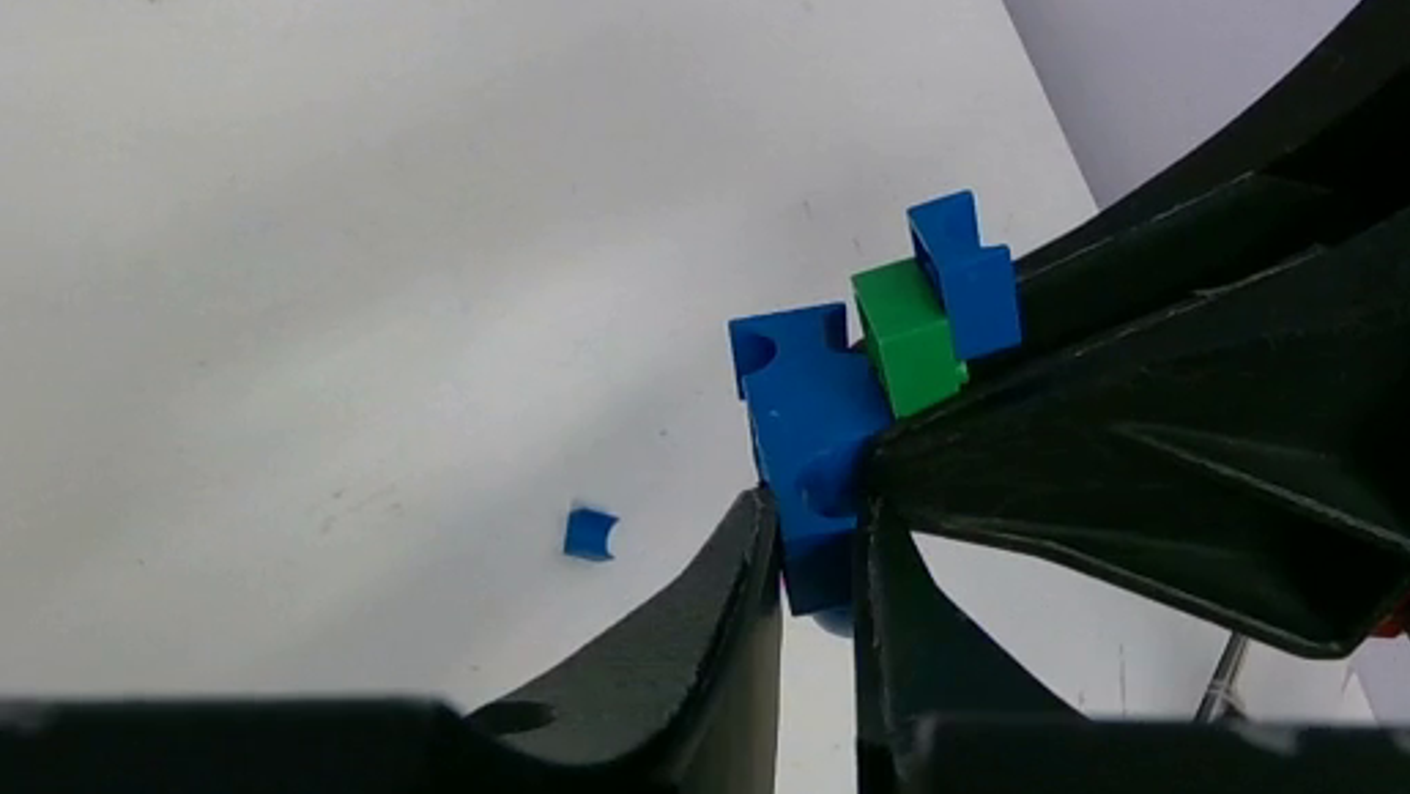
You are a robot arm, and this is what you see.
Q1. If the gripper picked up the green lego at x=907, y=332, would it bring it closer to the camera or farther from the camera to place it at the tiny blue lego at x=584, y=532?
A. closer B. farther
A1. B.

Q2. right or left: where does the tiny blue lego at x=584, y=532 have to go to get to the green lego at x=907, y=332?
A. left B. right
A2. B.

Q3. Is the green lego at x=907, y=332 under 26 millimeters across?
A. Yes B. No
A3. A.

